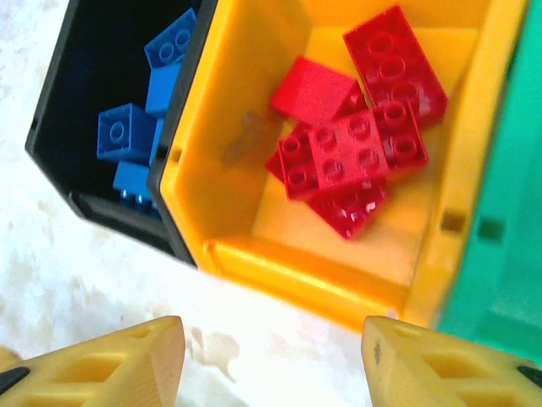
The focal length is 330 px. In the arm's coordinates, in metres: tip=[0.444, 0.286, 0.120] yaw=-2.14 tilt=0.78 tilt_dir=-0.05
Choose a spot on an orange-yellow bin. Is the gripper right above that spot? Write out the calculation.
Orange-yellow bin: pixel (307, 254)
Where the gripper would land: (335, 311)
Offset right in the image ≈ -0.023 m
Offset up in the image ≈ 0.028 m
Image right, in the arm's axes = (cos(yaw), sin(yaw)) = (cos(-2.14), sin(-2.14)) = (-0.539, -0.842)
Image up, in the arm's axes = (-sin(yaw), cos(yaw)) = (0.842, -0.539)
Move = offset right × image right + offset up × image up = -0.023 × (-0.539, -0.842) + 0.028 × (0.842, -0.539) = (0.036, 0.004) m
Goal = tip + move = (0.444, 0.286) + (0.036, 0.004) = (0.480, 0.290) m
Length of the move = √(0.036² + 0.004²) = 0.036 m
Lined up (within 0.02 m)? 0.036 ≥ 0.02, so no
